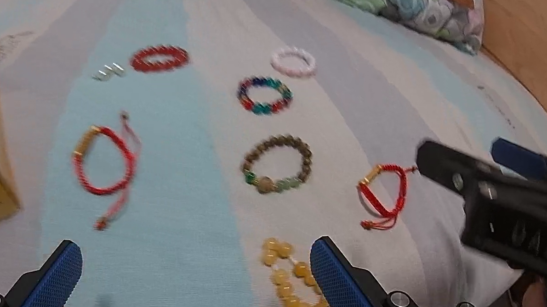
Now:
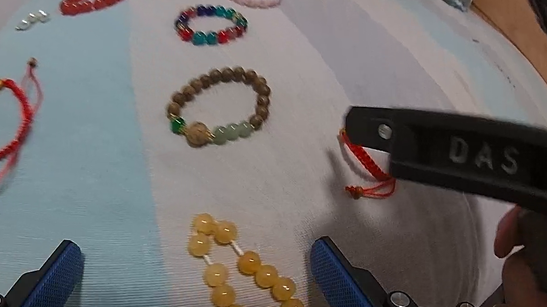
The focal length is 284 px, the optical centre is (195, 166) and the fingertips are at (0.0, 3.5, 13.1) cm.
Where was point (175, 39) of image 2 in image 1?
[239, 107]
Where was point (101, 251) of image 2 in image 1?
[203, 262]
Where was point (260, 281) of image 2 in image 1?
[308, 281]
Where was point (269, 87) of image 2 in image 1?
[310, 151]
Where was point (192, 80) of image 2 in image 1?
[258, 144]
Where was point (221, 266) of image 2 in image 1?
[283, 271]
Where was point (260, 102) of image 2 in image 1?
[305, 162]
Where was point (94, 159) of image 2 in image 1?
[192, 199]
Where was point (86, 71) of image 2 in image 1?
[173, 129]
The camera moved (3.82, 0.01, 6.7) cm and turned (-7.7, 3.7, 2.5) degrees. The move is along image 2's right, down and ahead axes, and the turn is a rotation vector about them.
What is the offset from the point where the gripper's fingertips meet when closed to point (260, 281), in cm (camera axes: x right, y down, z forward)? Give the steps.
In image 1: (308, 281)
Lens distortion: too large to triangulate
Estimated depth ≈ 11.2 cm
Right of the camera ≈ 2.8 cm
Down from the camera ≈ 4.9 cm
From the fingertips = (right, down, depth) − fingertips = (2.8, 4.9, 11.2) − (0.0, 3.5, 13.1) = (2.8, 1.4, -1.9) cm
Between the fingers? maybe
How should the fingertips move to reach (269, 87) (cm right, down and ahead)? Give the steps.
In image 1: (310, 151)
Lens distortion: too large to triangulate
Estimated depth ≈ 16.5 cm
Right of the camera ≈ 4.6 cm
Down from the camera ≈ -4.9 cm
From the fingertips = (right, down, depth) − fingertips = (4.6, -4.9, 16.5) − (0.0, 3.5, 13.1) = (4.6, -8.4, 3.4) cm
Between the fingers? no
